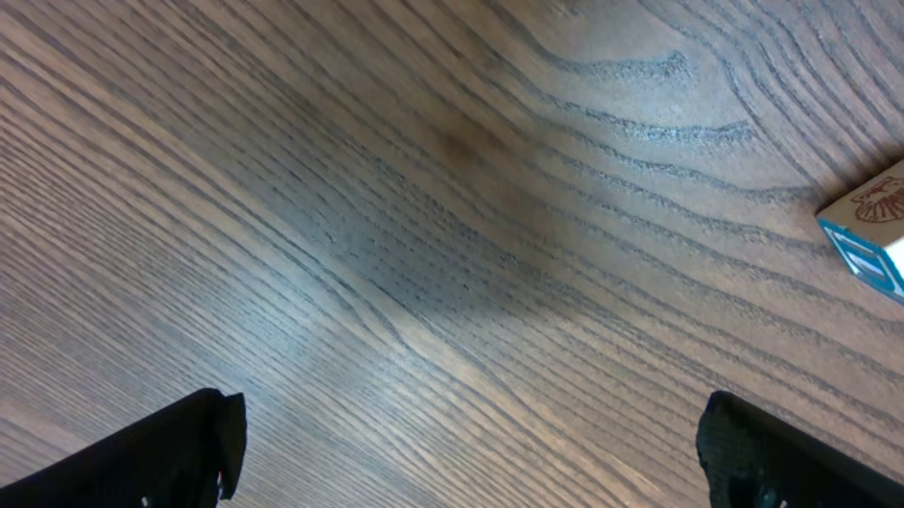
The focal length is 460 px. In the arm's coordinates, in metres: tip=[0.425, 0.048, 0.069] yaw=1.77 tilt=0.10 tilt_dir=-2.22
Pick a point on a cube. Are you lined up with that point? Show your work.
Cube: at (862, 220)
Spot straight below the gripper: (464, 272)
Offset right in the image ≈ 0.113 m
Offset up in the image ≈ 0.029 m
Image right, in the arm's axes = (cos(yaw), sin(yaw)) = (cos(1.77), sin(1.77)) = (-0.198, 0.980)
Image up, in the arm's axes = (-sin(yaw), cos(yaw)) = (-0.980, -0.198)
Move = offset right × image right + offset up × image up = 0.113 × (-0.198, 0.980) + 0.029 × (-0.980, -0.198) = (-0.051, 0.105) m
New position = tip + move = (0.425, 0.048) + (-0.051, 0.105) = (0.374, 0.153) m
Distance to move = √((-0.051)² + 0.105²) = 0.117 m
Lined up (within 0.02 m)? 0.117 ≥ 0.02, so no
